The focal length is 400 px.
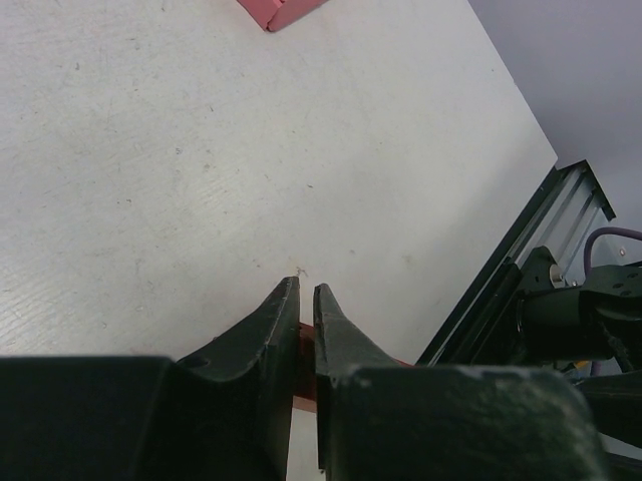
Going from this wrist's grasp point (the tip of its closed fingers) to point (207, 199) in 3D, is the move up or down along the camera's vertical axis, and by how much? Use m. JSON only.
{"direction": "up", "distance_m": 0.043}

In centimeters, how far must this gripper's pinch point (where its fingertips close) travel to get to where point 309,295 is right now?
10.1

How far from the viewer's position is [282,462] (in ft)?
0.343

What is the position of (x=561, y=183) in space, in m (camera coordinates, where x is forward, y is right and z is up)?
(0.503, 0.312, 0.079)

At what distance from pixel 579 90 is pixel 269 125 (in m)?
0.460

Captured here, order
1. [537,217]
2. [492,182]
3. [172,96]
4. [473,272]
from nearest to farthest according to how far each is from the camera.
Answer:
[172,96] < [473,272] < [492,182] < [537,217]

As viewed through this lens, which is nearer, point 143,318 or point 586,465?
point 586,465

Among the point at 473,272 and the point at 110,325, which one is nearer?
the point at 110,325

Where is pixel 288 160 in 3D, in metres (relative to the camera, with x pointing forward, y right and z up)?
(0.266, -0.021, 0.057)

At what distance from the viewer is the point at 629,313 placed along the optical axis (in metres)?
0.266

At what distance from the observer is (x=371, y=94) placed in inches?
13.02

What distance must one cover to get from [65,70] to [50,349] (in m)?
0.140

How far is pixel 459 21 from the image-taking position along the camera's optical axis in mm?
448

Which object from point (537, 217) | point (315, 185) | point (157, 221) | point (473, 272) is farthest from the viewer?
point (537, 217)

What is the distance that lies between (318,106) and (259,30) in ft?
0.221

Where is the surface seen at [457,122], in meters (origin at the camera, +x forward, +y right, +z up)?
(0.392, 0.139, 0.122)

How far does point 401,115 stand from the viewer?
0.346 meters

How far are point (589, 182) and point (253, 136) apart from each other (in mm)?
504

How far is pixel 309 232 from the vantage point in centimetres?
26.1

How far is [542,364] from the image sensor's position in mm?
341

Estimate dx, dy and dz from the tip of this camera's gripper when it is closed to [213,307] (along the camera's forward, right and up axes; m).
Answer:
(0.065, -0.052, -0.017)

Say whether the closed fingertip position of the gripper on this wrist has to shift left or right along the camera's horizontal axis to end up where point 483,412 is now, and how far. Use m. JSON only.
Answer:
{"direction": "right", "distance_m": 0.018}

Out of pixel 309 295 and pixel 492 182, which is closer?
pixel 309 295

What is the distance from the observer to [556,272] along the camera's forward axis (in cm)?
41.2

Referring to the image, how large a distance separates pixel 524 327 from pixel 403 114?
213mm

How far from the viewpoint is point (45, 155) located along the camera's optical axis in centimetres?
18.7

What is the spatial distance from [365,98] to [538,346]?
0.254 meters
